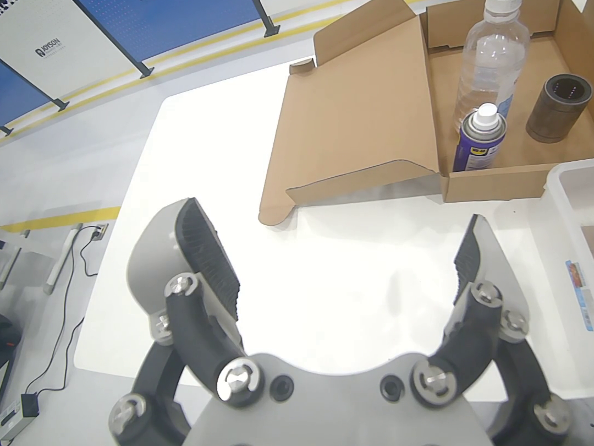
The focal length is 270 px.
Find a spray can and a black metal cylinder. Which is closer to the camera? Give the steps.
Spray can: pixel (482, 130), depth ~ 26.0 cm
Black metal cylinder: pixel (565, 94), depth ~ 29.9 cm
Depths: 26.0 < 29.9
Answer: spray can
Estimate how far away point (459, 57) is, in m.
0.440
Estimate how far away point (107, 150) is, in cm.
215.7
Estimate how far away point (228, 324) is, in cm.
9.0
